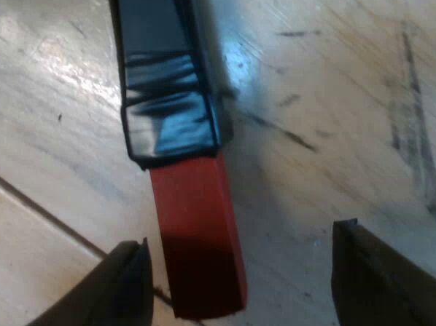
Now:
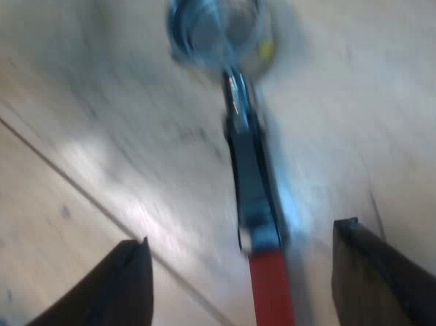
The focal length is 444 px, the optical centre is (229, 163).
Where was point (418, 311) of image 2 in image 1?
on the gripper
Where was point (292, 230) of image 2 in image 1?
[245, 116]
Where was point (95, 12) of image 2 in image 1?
out of view
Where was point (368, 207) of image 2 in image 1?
[399, 68]
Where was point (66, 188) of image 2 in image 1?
out of view
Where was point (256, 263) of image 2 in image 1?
[168, 190]
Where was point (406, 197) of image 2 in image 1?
out of view
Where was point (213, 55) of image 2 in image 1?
out of view
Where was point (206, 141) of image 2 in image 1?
out of view
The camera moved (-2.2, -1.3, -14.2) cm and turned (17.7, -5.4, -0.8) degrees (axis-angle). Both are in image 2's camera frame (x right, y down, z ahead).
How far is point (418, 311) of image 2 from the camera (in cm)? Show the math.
In image 1: it moves with the camera, so can't triangulate
Depth by eye ≈ 7.5 cm
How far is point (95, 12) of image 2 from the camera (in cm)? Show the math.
In image 1: out of view, so can't triangulate
Depth by eye ≈ 31.6 cm
